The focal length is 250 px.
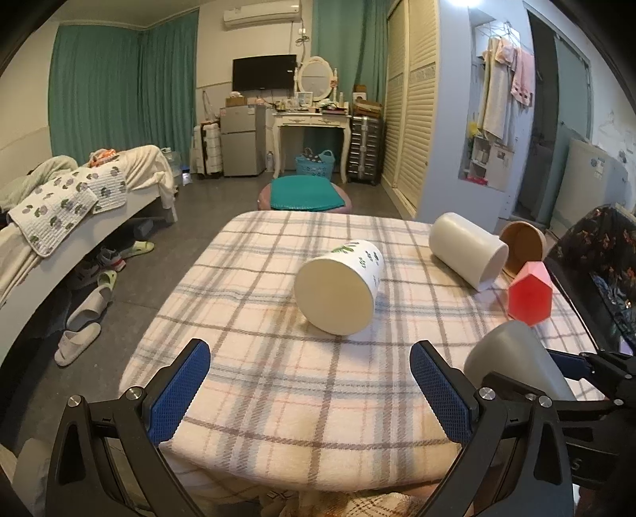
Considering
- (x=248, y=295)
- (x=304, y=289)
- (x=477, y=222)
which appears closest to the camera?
(x=304, y=289)

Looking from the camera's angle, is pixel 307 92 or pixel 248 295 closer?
pixel 248 295

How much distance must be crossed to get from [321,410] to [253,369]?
0.209ft

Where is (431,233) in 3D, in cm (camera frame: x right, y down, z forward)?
(16.6, -5.3, 29.9)

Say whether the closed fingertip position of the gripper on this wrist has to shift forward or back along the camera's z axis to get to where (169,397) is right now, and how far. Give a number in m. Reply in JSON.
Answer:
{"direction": "back", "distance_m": 0.063}

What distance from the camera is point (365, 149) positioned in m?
2.124

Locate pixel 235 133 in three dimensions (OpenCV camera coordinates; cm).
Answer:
(-77.3, -145.7, 217.8)

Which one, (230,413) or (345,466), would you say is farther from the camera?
(230,413)

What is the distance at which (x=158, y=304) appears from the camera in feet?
3.032

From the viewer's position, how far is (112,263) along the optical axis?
1042 millimetres

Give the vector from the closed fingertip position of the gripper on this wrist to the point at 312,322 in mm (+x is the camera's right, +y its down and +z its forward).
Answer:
(3, 10, 87)

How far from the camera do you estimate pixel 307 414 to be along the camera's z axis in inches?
5.99

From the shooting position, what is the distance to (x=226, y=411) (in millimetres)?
149

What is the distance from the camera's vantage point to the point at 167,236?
1404 millimetres

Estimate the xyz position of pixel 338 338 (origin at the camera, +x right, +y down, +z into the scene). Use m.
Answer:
(0.026, 0.058, 0.209)

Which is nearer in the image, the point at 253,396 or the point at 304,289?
the point at 253,396

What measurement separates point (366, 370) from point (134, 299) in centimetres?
114.7

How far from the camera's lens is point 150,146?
1.146m

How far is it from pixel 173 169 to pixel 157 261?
166.7 centimetres

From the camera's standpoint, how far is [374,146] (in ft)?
6.869

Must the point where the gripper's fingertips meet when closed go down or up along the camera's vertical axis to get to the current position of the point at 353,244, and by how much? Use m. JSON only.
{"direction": "up", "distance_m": 0.061}

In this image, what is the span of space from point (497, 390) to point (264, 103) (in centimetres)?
295.3

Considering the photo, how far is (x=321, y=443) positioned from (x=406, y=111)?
211.1 centimetres

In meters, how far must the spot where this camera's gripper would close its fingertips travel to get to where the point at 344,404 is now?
0.072

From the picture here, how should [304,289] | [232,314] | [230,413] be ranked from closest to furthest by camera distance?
[230,413] < [304,289] < [232,314]

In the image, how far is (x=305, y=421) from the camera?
5.81 inches

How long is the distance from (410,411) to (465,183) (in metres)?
1.454
